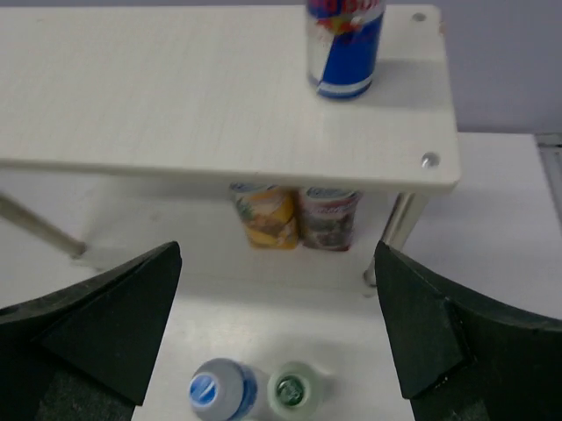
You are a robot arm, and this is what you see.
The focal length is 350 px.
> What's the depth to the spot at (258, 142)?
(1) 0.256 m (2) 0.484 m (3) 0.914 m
(1) 0.256 m
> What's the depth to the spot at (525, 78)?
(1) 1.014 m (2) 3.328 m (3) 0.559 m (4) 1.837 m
(3) 0.559 m
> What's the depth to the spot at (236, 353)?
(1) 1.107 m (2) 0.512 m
(2) 0.512 m
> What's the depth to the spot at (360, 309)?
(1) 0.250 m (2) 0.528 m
(2) 0.528 m
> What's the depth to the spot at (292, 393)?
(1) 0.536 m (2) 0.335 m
(2) 0.335 m
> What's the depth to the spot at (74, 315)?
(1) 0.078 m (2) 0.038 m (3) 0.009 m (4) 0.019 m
(1) 0.078 m
